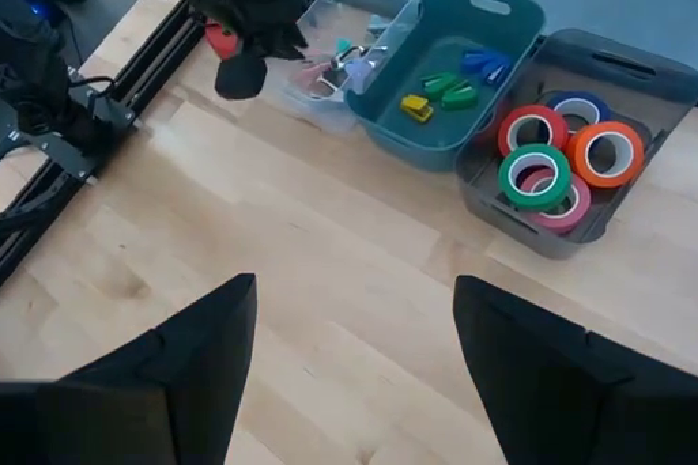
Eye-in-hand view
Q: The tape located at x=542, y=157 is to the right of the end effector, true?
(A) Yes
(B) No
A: (A)
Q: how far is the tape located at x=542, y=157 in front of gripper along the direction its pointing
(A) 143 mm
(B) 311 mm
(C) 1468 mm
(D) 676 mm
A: (B)
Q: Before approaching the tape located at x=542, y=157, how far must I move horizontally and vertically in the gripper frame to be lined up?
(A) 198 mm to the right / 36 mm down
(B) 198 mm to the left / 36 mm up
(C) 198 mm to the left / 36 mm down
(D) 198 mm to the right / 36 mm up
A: (A)
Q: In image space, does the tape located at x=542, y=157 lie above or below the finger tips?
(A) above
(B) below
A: (A)
